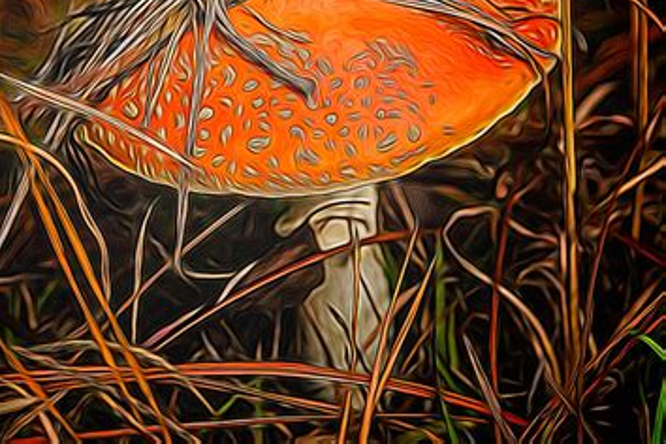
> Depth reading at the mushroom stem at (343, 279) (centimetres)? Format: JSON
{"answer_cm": 42.6}
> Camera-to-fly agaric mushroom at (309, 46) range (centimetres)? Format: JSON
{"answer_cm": 41.2}
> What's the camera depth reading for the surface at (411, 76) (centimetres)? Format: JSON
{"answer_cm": 40.9}
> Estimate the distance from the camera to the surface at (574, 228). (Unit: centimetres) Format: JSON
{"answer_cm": 43.3}
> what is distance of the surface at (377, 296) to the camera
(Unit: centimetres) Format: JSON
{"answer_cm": 42.8}
